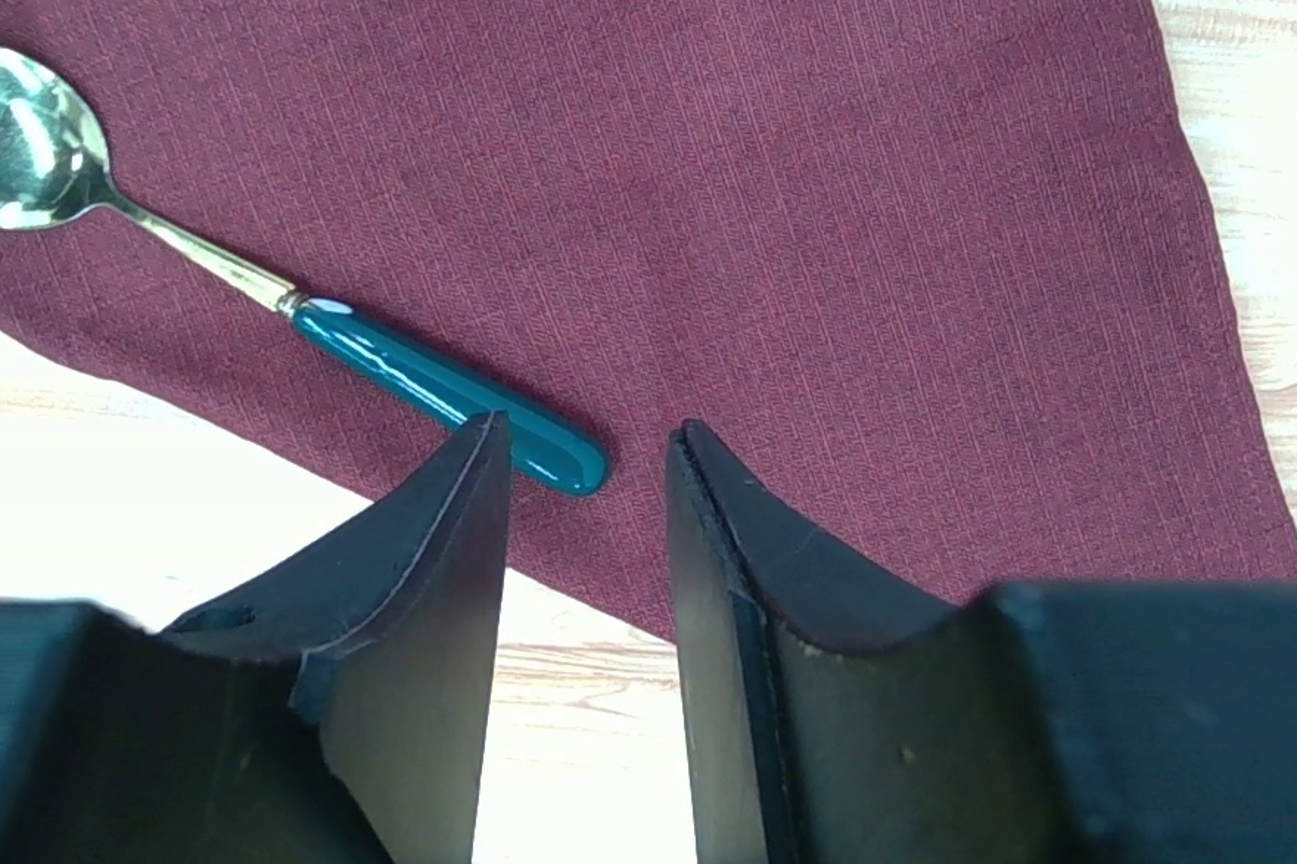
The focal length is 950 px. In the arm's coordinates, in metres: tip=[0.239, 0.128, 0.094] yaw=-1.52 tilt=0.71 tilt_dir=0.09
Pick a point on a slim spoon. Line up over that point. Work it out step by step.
Slim spoon: at (14, 170)
Where the gripper would land: (602, 347)
Error right in the picture ≈ -0.136 m
Error up in the picture ≈ 0.044 m
Picture right, in the arm's axes = (cos(yaw), sin(yaw)) = (cos(-1.52), sin(-1.52)) = (0.051, -0.999)
Picture up, in the arm's axes = (-sin(yaw), cos(yaw)) = (0.999, 0.051)
Move = error right * picture right + error up * picture up = -0.136 * (0.051, -0.999) + 0.044 * (0.999, 0.051) = (0.037, 0.138) m
New position = tip + move = (0.239, 0.128) + (0.037, 0.138) = (0.276, 0.266) m
Distance to move = sqrt(0.037^2 + 0.138^2) = 0.143 m
Lined up already (within 0.02 m)? 0.143 >= 0.02, so no
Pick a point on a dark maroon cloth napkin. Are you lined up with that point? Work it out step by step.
Dark maroon cloth napkin: at (662, 86)
Where the gripper would land: (602, 347)
Error right in the picture ≈ 0.014 m
Error up in the picture ≈ 0.060 m
Picture right, in the arm's axes = (cos(yaw), sin(yaw)) = (cos(-1.52), sin(-1.52)) = (0.051, -0.999)
Picture up, in the arm's axes = (-sin(yaw), cos(yaw)) = (0.999, 0.051)
Move = error right * picture right + error up * picture up = 0.014 * (0.051, -0.999) + 0.060 * (0.999, 0.051) = (0.061, -0.011) m
New position = tip + move = (0.239, 0.128) + (0.061, -0.011) = (0.300, 0.117) m
Distance to move = sqrt(0.061^2 + (-0.011)^2) = 0.062 m
Lined up (within 0.02 m)? 0.062 >= 0.02, so no
